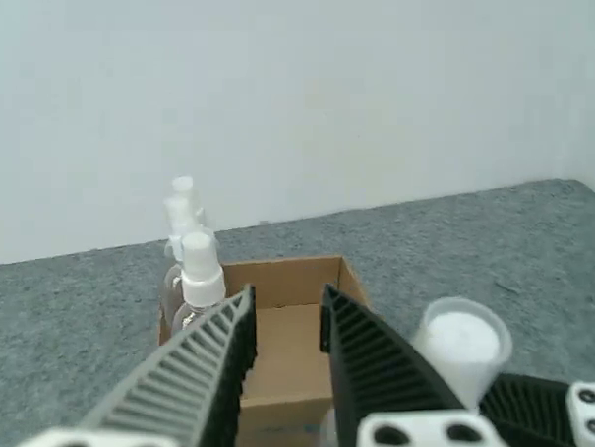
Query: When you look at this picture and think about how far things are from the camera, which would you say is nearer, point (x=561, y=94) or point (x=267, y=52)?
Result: point (x=267, y=52)
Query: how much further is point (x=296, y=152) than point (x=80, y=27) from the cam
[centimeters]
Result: 12.9
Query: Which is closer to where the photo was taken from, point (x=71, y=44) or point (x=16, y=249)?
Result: point (x=71, y=44)
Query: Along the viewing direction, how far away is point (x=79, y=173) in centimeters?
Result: 51.2
